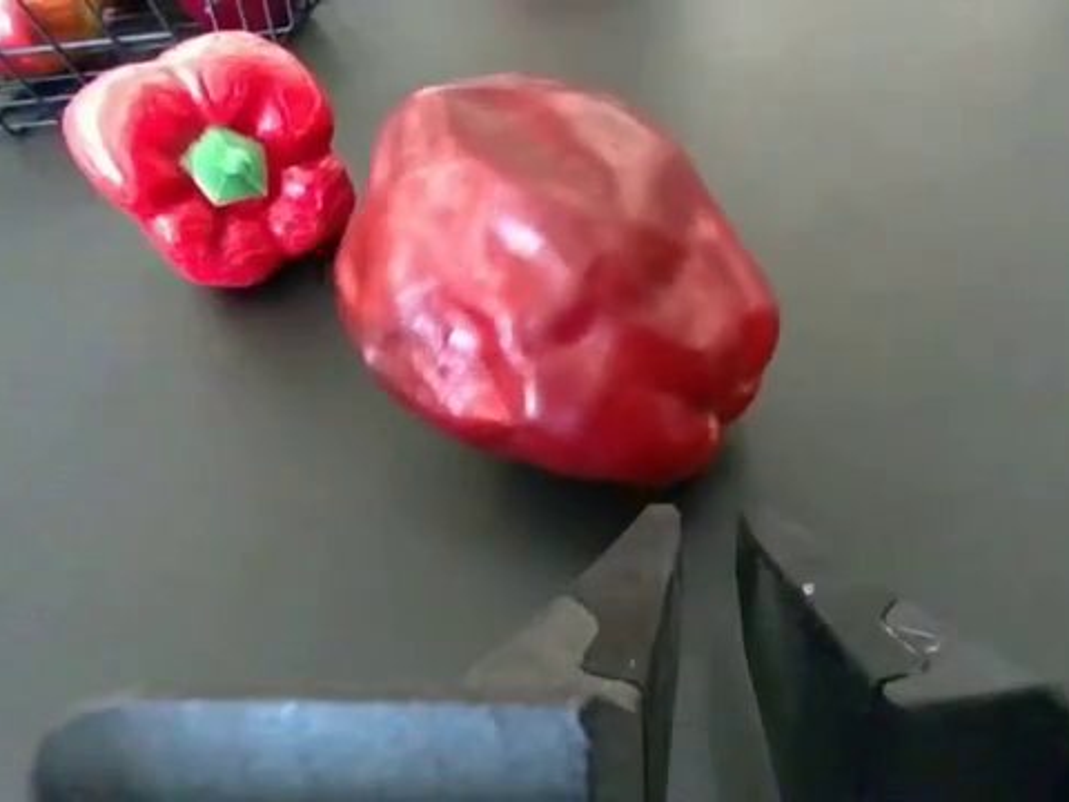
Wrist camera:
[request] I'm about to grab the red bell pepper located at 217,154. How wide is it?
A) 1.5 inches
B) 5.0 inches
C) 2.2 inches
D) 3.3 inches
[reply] C
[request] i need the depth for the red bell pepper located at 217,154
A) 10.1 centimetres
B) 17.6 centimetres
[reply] B
